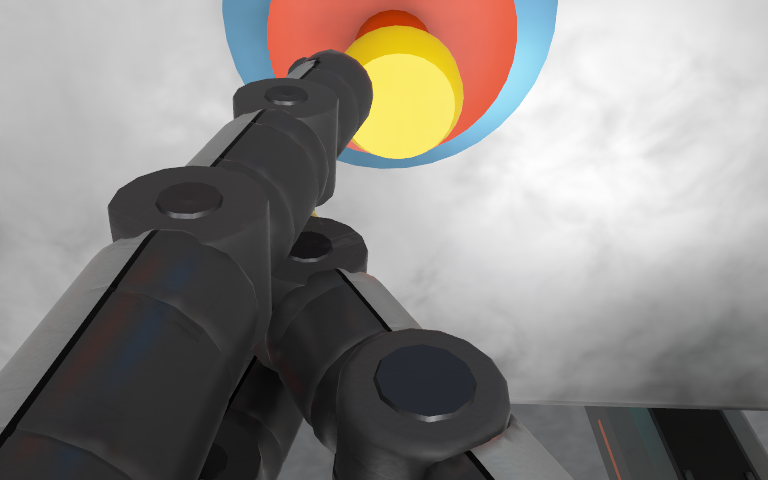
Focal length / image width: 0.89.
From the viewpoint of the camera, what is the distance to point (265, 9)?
0.322 meters

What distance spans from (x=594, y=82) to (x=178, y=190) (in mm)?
365

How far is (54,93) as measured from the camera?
0.398 m

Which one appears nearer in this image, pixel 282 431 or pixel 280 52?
pixel 282 431

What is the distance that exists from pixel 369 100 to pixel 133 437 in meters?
0.085

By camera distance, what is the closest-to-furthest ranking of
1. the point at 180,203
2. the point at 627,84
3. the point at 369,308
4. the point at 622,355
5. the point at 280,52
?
the point at 180,203 < the point at 369,308 < the point at 280,52 < the point at 627,84 < the point at 622,355

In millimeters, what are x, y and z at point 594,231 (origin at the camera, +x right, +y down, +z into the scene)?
(141, -6, 460)

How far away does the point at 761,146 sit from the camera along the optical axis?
0.427 m

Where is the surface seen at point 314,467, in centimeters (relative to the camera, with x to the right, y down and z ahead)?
(-18.7, 61.2, 184.1)

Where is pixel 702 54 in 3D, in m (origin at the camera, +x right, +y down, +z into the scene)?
(0.183, -0.106, 0.393)

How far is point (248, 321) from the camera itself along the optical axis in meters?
0.072

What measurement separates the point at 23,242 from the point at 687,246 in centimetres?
44.8

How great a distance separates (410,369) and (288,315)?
2.3cm

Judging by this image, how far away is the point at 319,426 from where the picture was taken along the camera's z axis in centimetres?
9.2

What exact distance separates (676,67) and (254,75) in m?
0.241

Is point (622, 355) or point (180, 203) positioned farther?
point (622, 355)

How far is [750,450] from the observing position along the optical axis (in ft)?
3.193

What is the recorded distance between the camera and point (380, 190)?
1.440ft

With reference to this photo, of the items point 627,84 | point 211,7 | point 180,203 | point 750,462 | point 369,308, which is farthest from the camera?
point 750,462

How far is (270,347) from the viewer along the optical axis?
103 millimetres

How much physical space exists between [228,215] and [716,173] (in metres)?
0.430

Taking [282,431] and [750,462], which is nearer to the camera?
[282,431]

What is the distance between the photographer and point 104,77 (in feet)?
1.290
